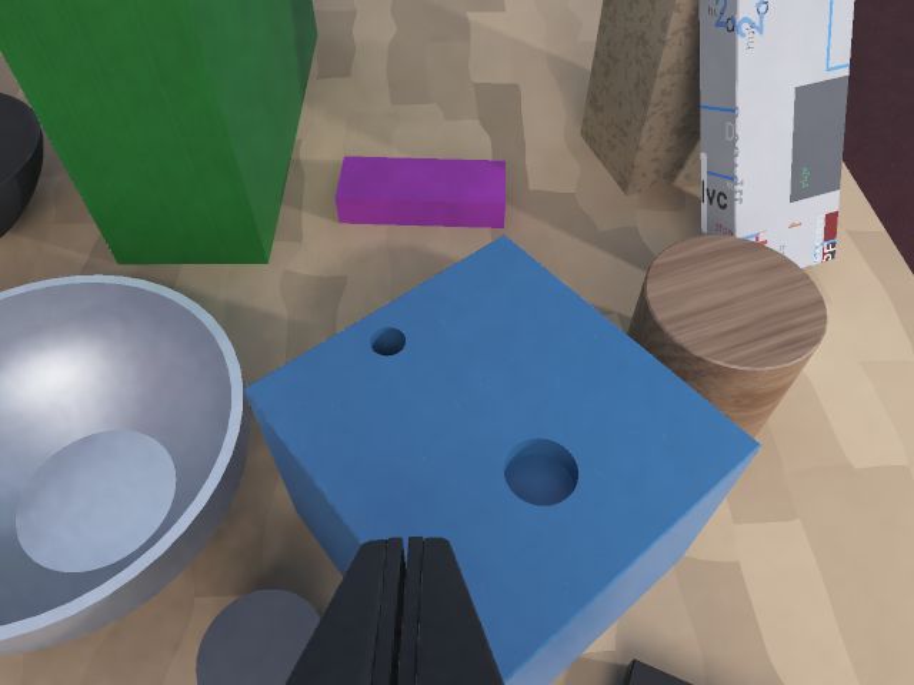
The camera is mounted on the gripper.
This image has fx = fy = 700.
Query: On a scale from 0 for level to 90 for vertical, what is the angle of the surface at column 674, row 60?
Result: 90°
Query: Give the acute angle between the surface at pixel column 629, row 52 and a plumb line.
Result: 0°
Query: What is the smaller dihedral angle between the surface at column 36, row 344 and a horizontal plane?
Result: 65°
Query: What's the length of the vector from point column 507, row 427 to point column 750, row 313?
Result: 9.3 cm
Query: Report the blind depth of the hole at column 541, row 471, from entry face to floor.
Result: 0.8 cm
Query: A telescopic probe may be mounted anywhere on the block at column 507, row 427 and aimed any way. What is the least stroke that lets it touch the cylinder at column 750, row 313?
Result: 2.3 cm
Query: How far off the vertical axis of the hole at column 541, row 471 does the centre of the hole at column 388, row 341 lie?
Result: 5.1 cm
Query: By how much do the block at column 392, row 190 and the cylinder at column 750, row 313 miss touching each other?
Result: 8.0 cm
